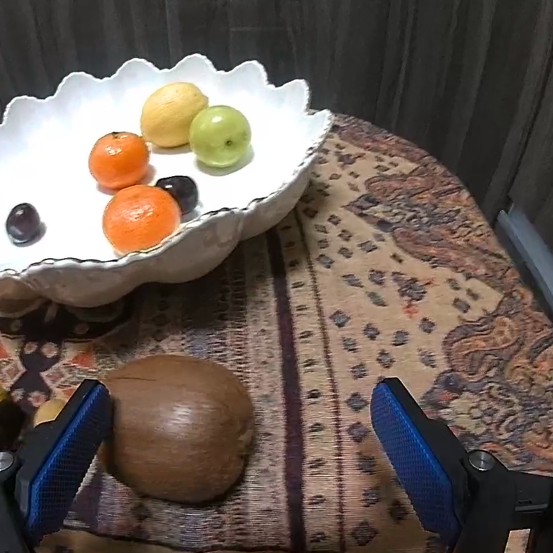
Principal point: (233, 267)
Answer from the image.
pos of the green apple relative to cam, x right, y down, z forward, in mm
(-15, -106, 255)
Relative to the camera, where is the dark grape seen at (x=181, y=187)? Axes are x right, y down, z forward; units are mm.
(-37, -57, 231)
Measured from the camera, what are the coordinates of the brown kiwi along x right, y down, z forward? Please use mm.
(-20, 52, 110)
